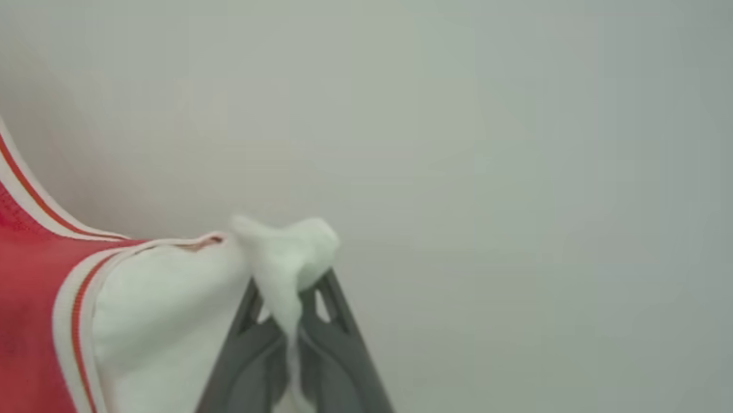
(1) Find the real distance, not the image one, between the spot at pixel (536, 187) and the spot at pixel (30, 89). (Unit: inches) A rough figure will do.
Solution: 12
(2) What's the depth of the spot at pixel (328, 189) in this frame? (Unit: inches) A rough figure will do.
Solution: 11
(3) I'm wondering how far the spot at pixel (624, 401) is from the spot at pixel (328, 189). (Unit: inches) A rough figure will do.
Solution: 9
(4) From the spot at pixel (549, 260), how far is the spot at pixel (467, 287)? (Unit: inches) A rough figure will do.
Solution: 2
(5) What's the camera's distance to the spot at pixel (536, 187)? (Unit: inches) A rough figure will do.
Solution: 11
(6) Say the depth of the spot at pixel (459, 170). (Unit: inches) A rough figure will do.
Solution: 11
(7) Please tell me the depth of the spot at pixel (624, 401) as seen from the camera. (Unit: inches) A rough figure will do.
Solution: 12
